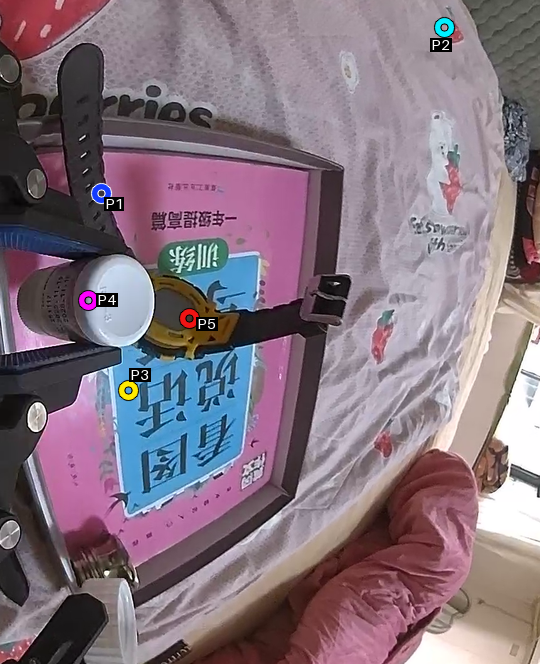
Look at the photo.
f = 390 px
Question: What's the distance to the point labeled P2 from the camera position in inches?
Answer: 14.9

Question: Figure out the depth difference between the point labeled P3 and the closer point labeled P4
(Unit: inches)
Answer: 4.2

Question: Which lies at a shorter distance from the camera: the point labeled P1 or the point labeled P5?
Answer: point labeled P1

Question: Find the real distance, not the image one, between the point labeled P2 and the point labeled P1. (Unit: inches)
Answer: 21.6

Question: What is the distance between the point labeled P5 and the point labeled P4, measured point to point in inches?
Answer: 3.4

